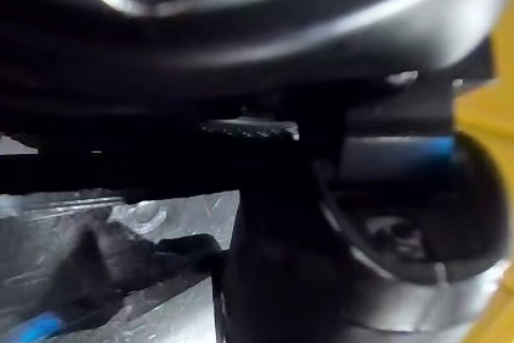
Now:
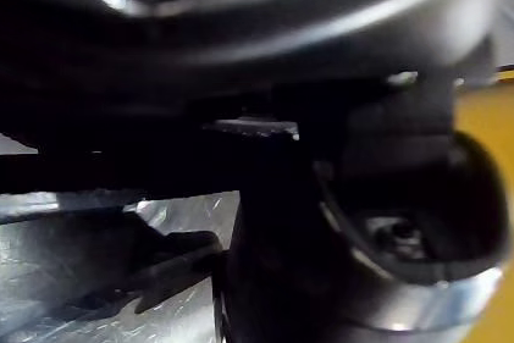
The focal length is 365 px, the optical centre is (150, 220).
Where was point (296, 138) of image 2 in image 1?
on the gripper
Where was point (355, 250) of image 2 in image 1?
on the gripper
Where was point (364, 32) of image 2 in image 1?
on the gripper
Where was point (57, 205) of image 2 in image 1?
moved
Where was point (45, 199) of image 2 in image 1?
moved
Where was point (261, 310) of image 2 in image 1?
on the gripper
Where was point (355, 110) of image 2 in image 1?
on the gripper
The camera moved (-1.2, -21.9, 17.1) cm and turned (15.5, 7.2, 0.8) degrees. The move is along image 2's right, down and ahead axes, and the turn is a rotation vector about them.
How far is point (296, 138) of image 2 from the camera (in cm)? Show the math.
In image 1: it moves with the camera, so can't triangulate
Depth ≈ 6.0 cm
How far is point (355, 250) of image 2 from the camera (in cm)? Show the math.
In image 1: it moves with the camera, so can't triangulate
Depth ≈ 4.9 cm
